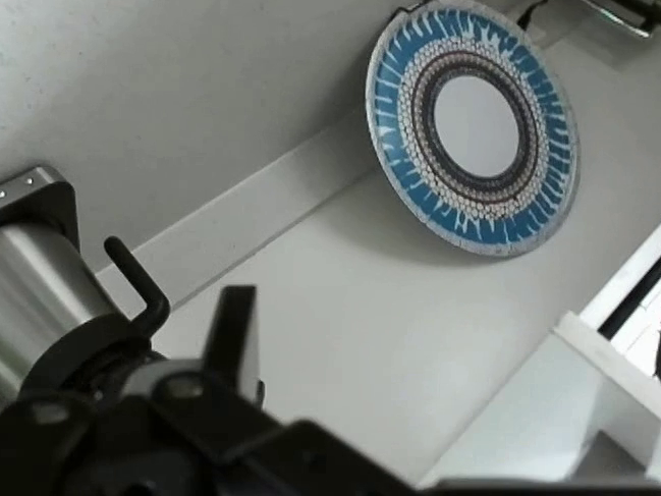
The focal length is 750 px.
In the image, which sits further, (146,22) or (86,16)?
(146,22)

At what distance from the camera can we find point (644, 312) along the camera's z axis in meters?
0.69

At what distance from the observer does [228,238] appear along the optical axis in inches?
42.04

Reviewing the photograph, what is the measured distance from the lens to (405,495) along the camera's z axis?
3.38 inches

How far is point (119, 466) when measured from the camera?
0.11 meters

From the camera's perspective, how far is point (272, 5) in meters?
0.88

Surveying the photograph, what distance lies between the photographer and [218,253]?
1.05 meters

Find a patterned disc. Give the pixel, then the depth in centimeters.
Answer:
(473, 128), 117.7 centimeters

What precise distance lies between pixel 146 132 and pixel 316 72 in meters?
0.31

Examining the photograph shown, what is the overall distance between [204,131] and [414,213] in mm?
326

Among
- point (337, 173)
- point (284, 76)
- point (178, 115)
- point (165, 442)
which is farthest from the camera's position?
point (337, 173)

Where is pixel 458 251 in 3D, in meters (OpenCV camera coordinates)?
(0.195, 0.004, 1.146)

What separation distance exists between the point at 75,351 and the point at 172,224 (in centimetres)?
40.8

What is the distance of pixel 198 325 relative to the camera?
995mm

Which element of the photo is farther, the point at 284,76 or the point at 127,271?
the point at 284,76

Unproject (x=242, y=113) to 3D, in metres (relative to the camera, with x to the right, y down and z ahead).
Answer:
(-0.118, -0.181, 0.998)

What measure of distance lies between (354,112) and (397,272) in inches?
12.03

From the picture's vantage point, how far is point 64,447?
0.10 m
